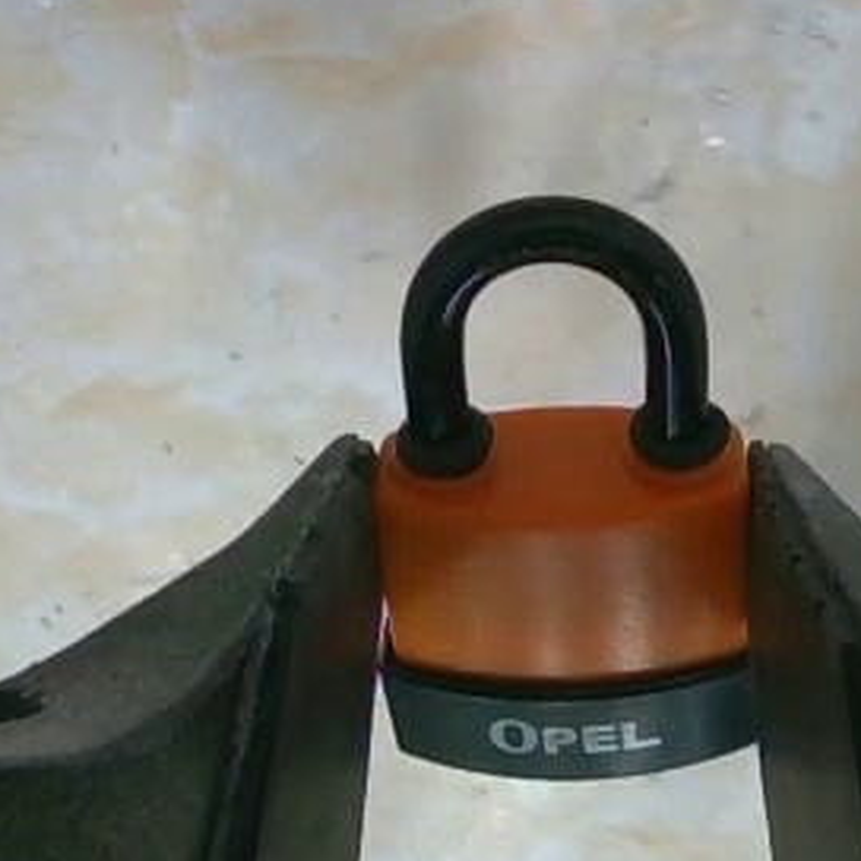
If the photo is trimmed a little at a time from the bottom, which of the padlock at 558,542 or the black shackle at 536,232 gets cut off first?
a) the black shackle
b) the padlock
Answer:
b
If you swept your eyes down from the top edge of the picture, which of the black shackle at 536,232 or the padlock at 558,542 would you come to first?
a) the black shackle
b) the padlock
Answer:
a
